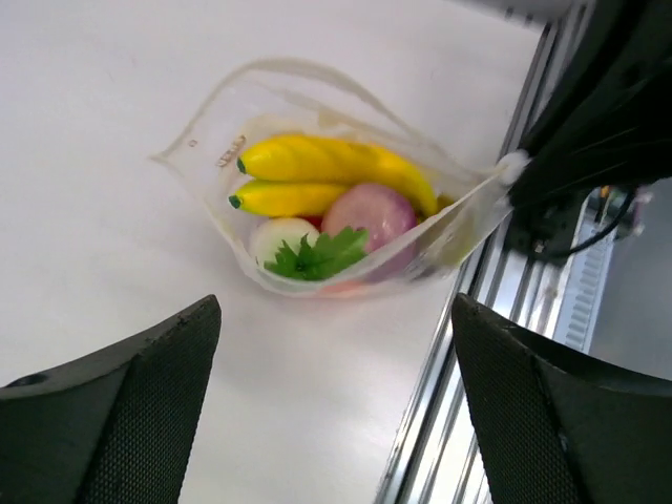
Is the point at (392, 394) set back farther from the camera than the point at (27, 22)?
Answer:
no
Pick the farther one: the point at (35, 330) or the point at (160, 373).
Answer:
the point at (35, 330)
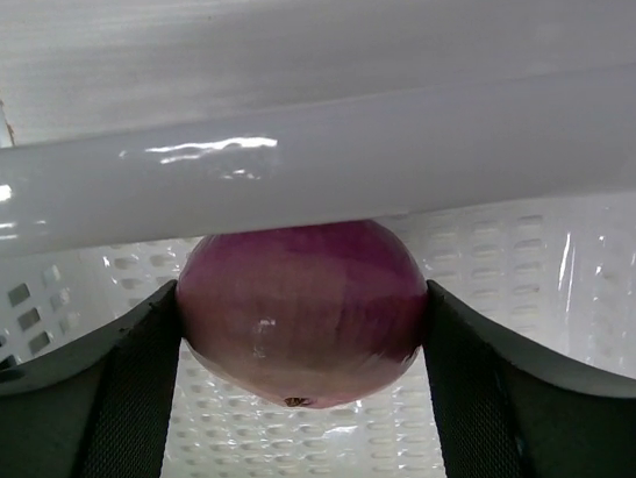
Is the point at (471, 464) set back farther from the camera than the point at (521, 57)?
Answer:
no
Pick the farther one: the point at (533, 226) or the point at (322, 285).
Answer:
the point at (533, 226)
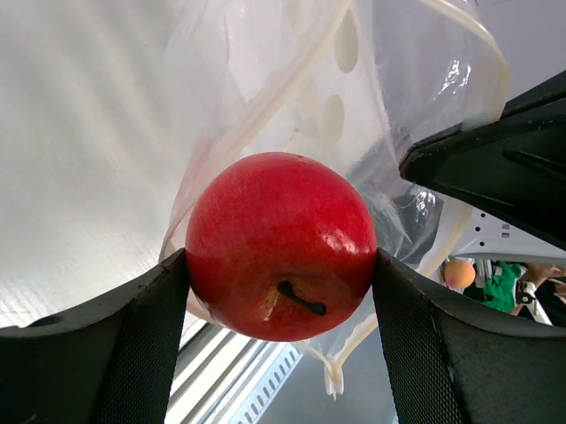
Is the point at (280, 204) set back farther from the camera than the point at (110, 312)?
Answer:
yes
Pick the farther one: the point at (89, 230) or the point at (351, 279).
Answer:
the point at (89, 230)
